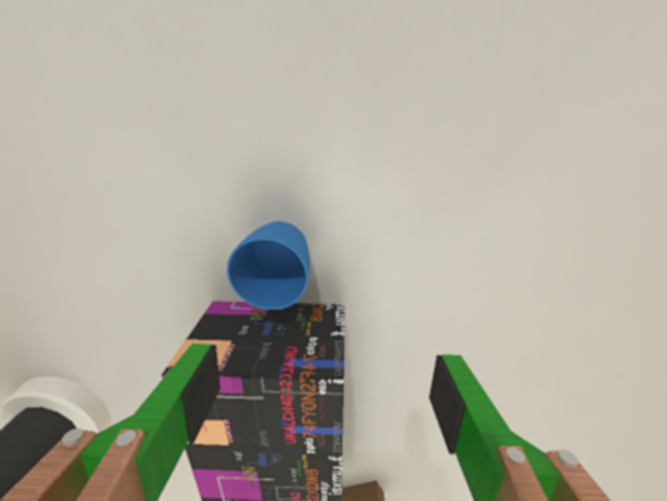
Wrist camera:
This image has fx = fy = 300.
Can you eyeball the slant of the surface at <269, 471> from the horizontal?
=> About 0°.
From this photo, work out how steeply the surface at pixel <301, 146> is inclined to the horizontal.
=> About 0°.
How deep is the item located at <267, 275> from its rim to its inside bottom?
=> About 3.8 centimetres.
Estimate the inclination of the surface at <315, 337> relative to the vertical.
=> About 0°.
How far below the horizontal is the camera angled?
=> About 65°.
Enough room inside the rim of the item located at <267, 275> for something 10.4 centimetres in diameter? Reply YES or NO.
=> NO.
